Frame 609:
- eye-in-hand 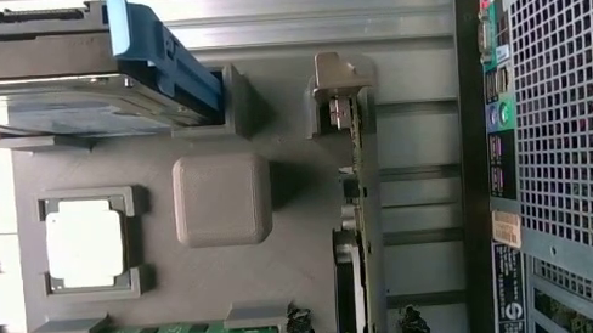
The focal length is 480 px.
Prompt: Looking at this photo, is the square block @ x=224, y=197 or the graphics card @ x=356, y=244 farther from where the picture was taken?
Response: graphics card

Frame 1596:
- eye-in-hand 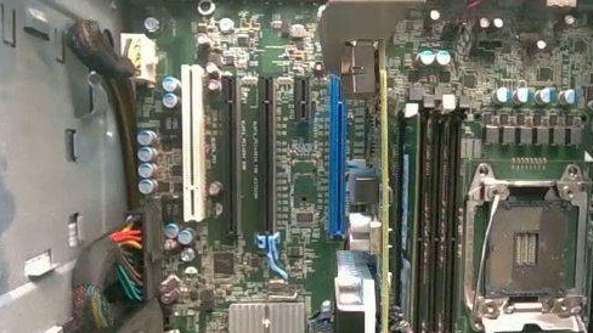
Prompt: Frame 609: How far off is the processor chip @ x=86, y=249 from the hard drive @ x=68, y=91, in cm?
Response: 15.2

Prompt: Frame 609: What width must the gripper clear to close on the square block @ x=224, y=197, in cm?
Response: 3.0

